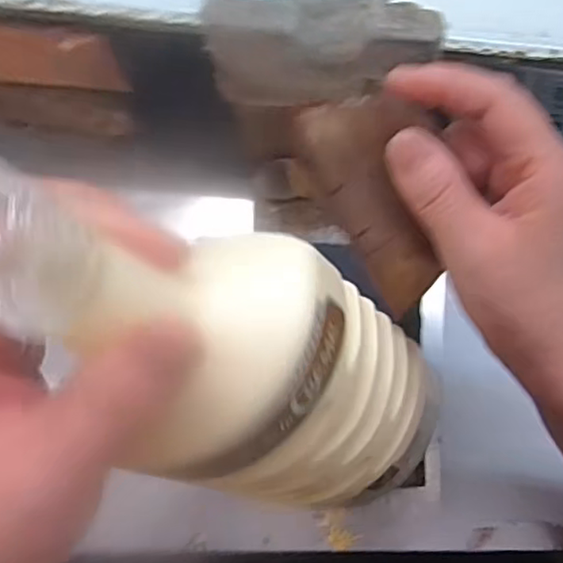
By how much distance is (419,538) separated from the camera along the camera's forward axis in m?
0.394

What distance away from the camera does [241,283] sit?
18.9 cm

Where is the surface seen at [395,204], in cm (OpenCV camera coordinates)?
(4.9, -3.0, 25.6)

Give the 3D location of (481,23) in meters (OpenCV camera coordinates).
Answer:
(0.115, -0.142, 0.349)

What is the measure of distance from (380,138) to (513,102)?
5.4cm

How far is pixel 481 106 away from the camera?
0.240 meters

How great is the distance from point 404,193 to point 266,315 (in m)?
0.093

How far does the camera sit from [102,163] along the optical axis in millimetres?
510

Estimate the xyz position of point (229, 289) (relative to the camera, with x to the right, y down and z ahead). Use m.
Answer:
(-0.012, 0.004, 0.187)

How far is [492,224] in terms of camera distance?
0.769ft

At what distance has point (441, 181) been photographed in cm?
24.1

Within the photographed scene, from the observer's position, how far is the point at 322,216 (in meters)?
0.265

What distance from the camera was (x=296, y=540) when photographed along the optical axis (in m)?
0.396

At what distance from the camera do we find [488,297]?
234 mm
